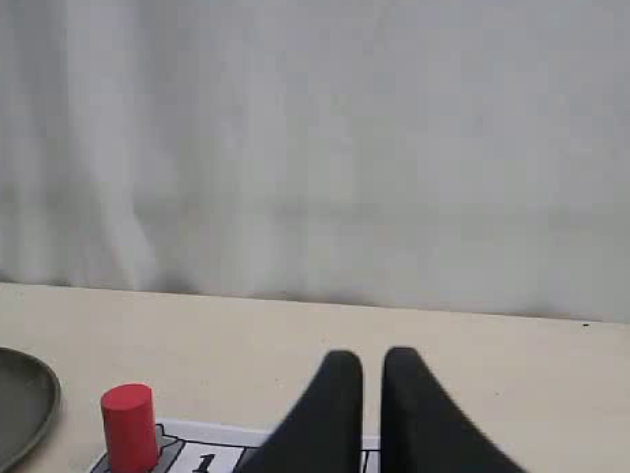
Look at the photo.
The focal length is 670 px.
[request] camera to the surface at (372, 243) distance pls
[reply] 72.3 centimetres
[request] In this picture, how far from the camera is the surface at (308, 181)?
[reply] 71.4 centimetres
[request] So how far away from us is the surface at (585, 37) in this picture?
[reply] 61.1 centimetres
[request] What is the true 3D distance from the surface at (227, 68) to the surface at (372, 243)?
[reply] 23.5 centimetres
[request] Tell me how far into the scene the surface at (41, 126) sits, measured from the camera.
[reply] 75.0 centimetres
